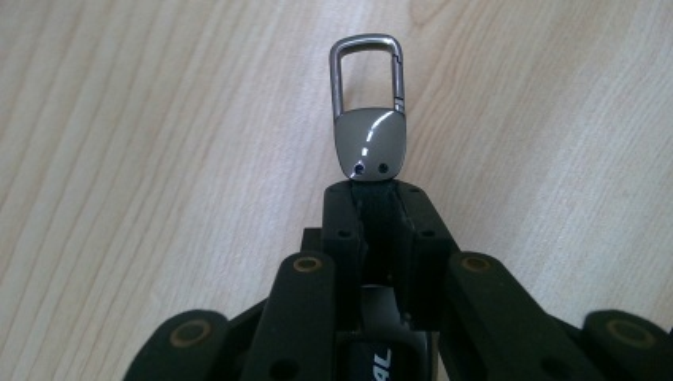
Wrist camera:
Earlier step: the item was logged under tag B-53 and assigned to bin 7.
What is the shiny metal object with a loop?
It is a carabiner-style key ring clip.
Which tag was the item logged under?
Tag B-53
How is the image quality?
The image is slightly soft and grainy, but the main objects are clear enough to make out.
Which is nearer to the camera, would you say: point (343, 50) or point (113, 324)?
point (343, 50)
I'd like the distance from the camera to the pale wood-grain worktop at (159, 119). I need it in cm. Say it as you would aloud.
thirteen centimetres
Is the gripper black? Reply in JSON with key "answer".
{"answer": "yes"}
